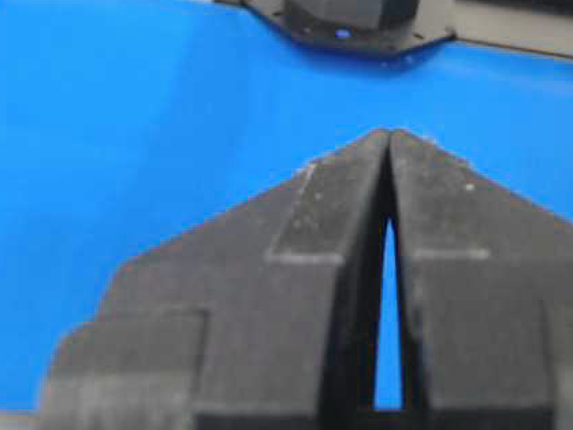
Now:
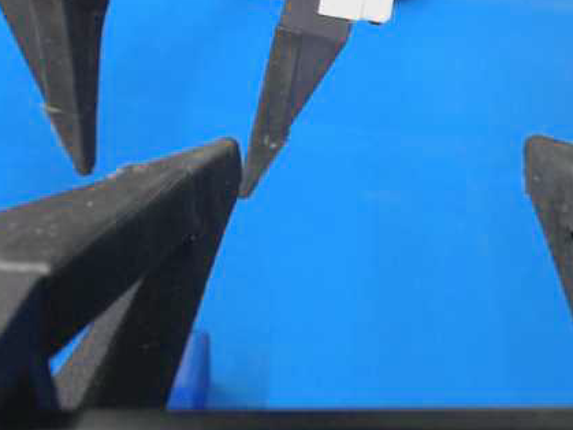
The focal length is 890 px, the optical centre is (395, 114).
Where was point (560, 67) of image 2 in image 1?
[549, 147]
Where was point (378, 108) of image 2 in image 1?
hidden
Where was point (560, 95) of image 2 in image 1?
[548, 173]
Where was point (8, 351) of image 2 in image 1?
on the gripper
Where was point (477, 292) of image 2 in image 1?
hidden
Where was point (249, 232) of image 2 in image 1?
hidden
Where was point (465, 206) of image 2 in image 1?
hidden
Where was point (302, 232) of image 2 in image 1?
hidden
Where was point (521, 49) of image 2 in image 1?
[513, 128]
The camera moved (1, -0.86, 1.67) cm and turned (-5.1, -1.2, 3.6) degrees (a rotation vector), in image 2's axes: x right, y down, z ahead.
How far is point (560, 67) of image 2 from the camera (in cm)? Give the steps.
Same point in image 1: (549, 147)
Lens distortion: small
Without the rotation = (549, 147) rotated by (5.1, 1.2, -3.6) degrees = (568, 57)
Shift in y = 57 - 67 = -10 px
Pixels from centre = 57 - 114 = -57 px
Depth = (focal length * move down - pixels from centre * move ahead) / shift = (890 * (-0.86) - (-57) * 1.67) / (-10) = (-765.4 - (-95.19)) / (-10) = -670.21 / (-10) = 67.0 cm
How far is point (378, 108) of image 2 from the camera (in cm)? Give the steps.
Same point in image 1: hidden, so can't triangulate
Estimated depth ~ 62.0 cm
